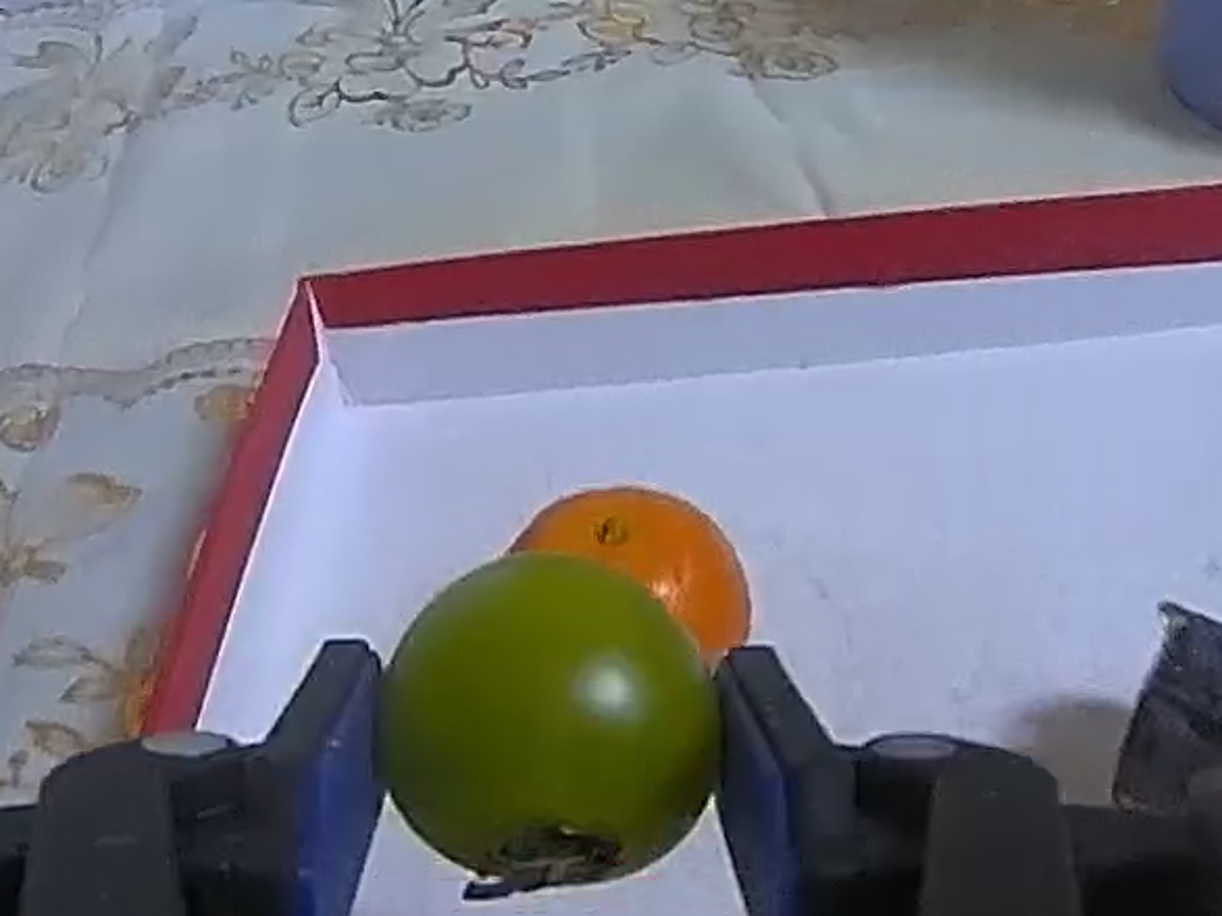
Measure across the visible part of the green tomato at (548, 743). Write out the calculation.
Real span ≈ 3.0 cm
Edges: (548, 554), (548, 885)
Apparent span = 885 − 554 = 331 px
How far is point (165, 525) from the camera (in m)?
0.33
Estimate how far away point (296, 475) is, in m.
0.32
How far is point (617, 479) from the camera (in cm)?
32.3
